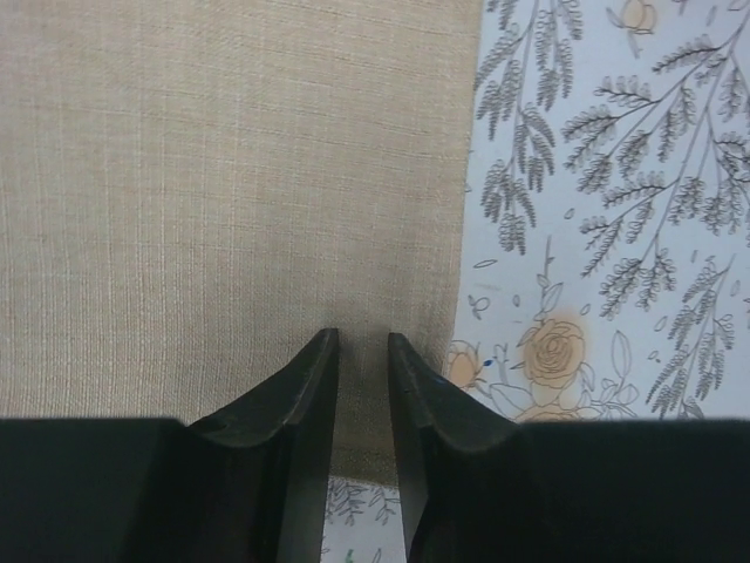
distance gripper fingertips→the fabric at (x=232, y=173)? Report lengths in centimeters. approx. 6.5 centimeters
